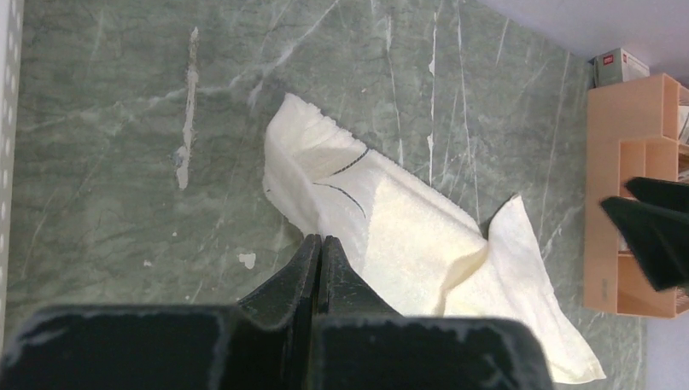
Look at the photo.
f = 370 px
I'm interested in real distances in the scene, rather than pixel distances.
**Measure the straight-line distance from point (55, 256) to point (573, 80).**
61.8cm

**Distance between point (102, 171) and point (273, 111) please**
11.6cm

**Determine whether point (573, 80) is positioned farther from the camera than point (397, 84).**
Yes

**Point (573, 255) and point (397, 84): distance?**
38.6cm

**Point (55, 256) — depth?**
19.5cm

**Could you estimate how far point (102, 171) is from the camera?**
20.8cm

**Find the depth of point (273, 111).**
26.7cm

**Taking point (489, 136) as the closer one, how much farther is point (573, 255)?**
11.2cm

